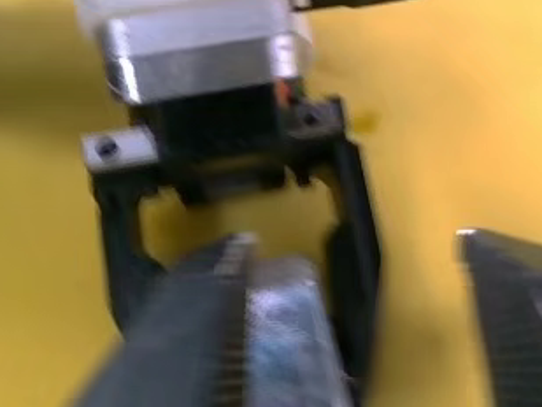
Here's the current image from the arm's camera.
So how far away from us is pixel 472,262 in this picture?
(A) 6.6 inches
(B) 3.8 inches
Answer:
(B)
Is pixel 239,372 more in the foreground than pixel 176,118?
(A) No
(B) Yes
Answer:
(B)
Could you estimate how far pixel 204,321 is from the camera?
(A) 4.2 inches
(B) 6.2 inches
(C) 2.9 inches
Answer:
(C)
What's the spatial distance between pixel 239,372 and pixel 355,316?
(A) 4.4 inches
(B) 1.2 inches
(C) 2.8 inches
(D) 1.8 inches
Answer:
(A)
Quick one: depth of pixel 355,316?
(A) 7.4 inches
(B) 12.0 inches
Answer:
(A)
What's the 3D distance pixel 204,321 to pixel 176,118?
(A) 4.6 inches
(B) 7.7 inches
Answer:
(A)
what is distance of pixel 377,278 to the camera
(A) 1.8 inches
(B) 0.9 inches
(C) 3.7 inches
(D) 7.5 inches
Answer:
(D)
